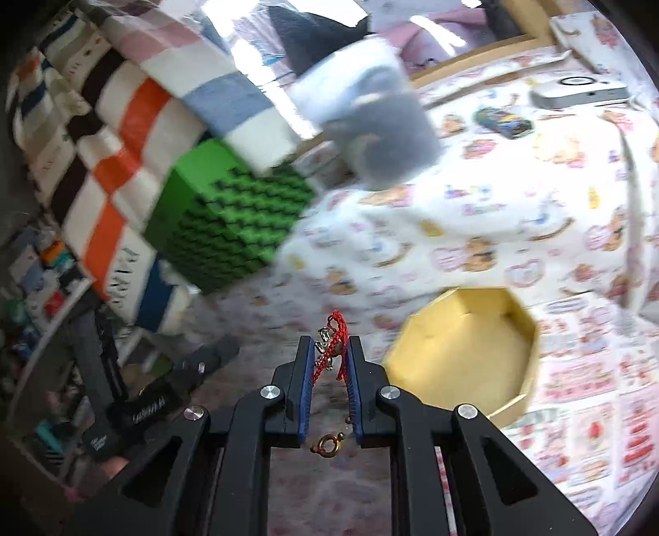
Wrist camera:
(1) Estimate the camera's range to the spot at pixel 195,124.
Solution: 26.9 centimetres
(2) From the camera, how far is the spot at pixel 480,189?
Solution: 13.3 centimetres
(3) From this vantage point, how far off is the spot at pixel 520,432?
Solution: 11.2 centimetres
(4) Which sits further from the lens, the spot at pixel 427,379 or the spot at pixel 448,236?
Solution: the spot at pixel 427,379
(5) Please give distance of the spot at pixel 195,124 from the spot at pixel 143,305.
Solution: 34.2 centimetres
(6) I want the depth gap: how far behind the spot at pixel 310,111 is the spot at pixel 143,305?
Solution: 23.6 centimetres
